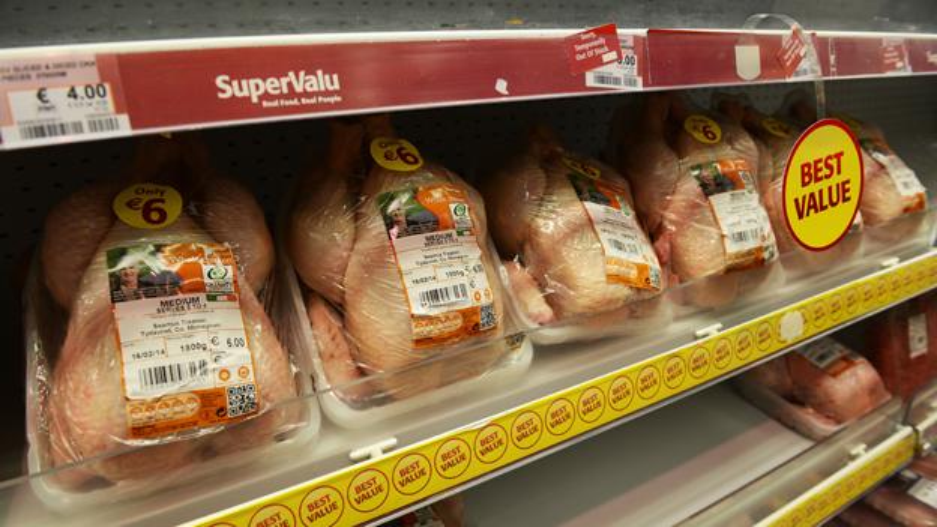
Input: Need depth of the barcode on label @ (68,128) from the camera. Use centimeters.
Output: I'd estimate 44.3 centimetres.
Input: The orange product label @ (180,337) and the yellow 'best value' oval sticker @ (822,185): which is further from the camera?
Output: The yellow 'best value' oval sticker, by depth.
Input: Next: the point at (325,430) or the point at (176,376), which is closer to the camera?
Output: Closer: the point at (176,376)
Input: The point at (494,50) is how far from the camera in centimeters?
Output: Roughly 58.2 centimetres from the viewpoint.
Input: What is the Euclidean distance between the point at (494,50) and the yellow 'best value' oval sticker @ (822,185) in centimeters?
Output: I'd say 43.4 centimetres.
Input: Measure the straight-line distance from the barcode on label @ (68,128) to the orange product label @ (180,337). Use centimeters.
Output: Approximately 16.5 centimetres.
